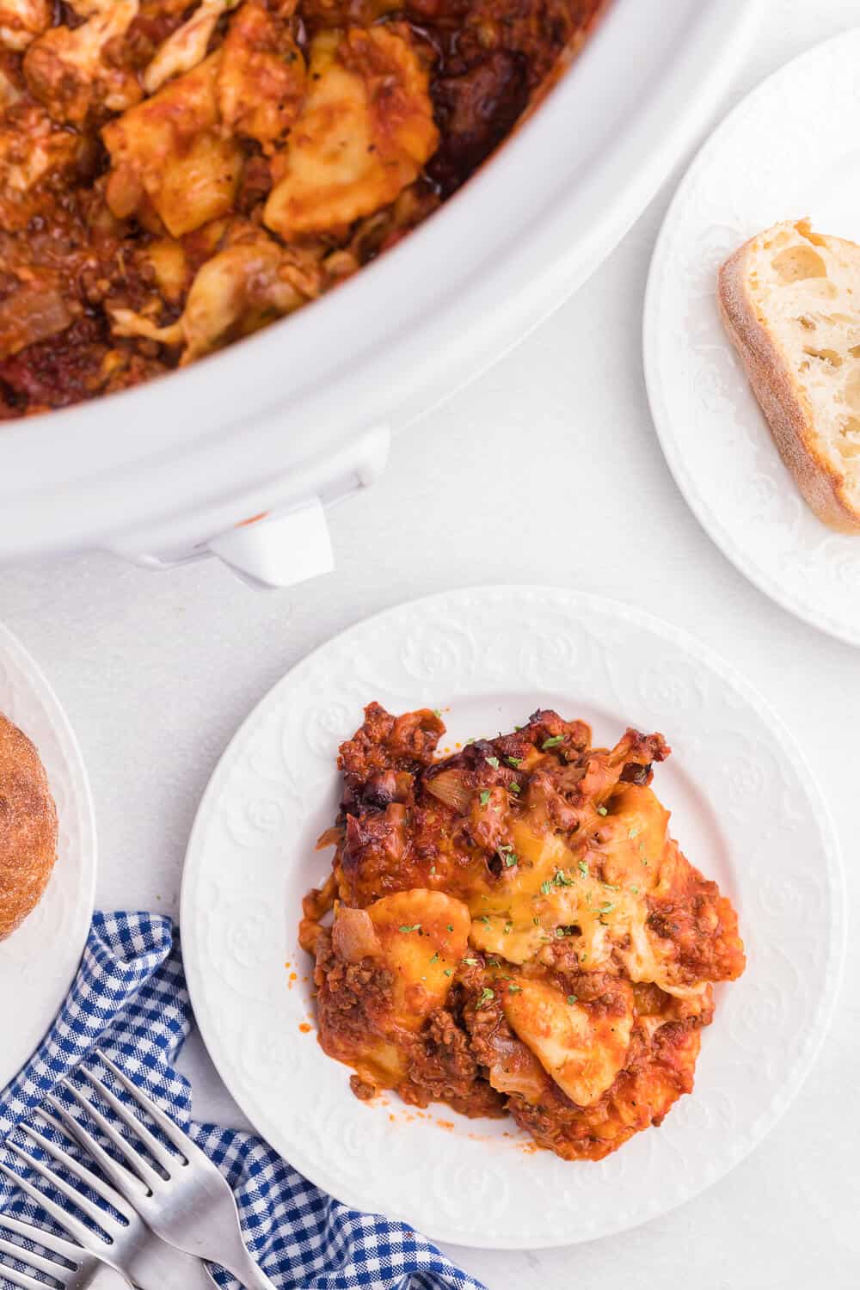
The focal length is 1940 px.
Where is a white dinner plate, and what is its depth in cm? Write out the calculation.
Location: (486, 696)
Endpoints: (213, 1057), (801, 763)
Apparent span = √((801 − 213)² + (1057 − 763)²) = 657 px
Physical span ≈ 22.3 cm
Depth = focal length × physical span / apparent span = 1940 × 22.3 / 657 = 65.8 cm
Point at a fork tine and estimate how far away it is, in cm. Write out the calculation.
Location: (134, 1120)
Endpoints: (95, 1050), (177, 1163)
Apparent span = √((177 − 95)² + (1163 − 1050)²) = 140 px
Physical span ≈ 4.6 cm
Depth = focal length × physical span / apparent span = 1940 × 4.6 / 140 = 63.7 cm
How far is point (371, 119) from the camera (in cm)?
45.8
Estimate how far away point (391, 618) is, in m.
0.654
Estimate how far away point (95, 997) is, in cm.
64.0
